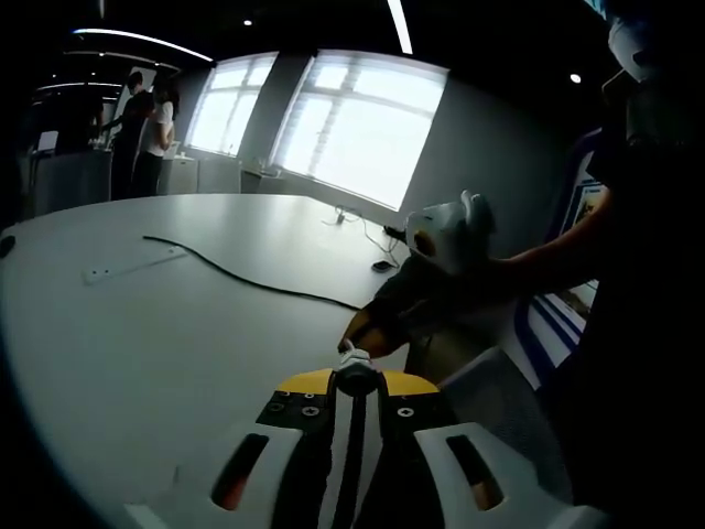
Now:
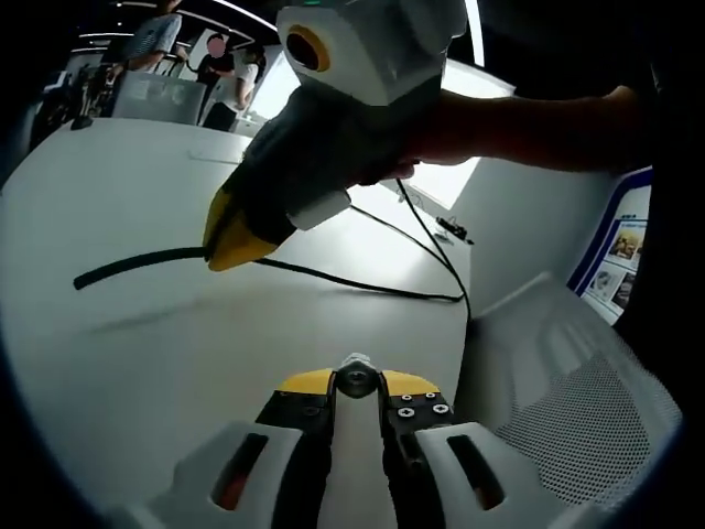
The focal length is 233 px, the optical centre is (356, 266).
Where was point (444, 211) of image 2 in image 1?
[392, 214]
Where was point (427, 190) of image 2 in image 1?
[372, 196]
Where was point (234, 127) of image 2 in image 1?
[166, 171]
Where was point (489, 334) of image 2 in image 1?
hidden
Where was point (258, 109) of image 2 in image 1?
[192, 142]
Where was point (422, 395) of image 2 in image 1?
on the gripper
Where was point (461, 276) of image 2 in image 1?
hidden
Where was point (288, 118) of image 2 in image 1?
moved
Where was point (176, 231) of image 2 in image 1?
out of view
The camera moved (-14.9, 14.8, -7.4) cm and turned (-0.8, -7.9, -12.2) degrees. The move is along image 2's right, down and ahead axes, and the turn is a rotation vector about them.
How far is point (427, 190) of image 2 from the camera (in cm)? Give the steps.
Match in image 1: (372, 196)
Lens distortion: small
Without the rotation = (372, 196) rotated by (0.8, 7.9, 12.2) degrees = (420, 199)
Parallax in y = 199 - 190 = 9 px, too small to triangulate
Estimated depth ≈ 238.8 cm
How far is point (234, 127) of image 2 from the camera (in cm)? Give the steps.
Match in image 1: (166, 171)
Lens distortion: too large to triangulate
Estimated depth ≈ 271.6 cm
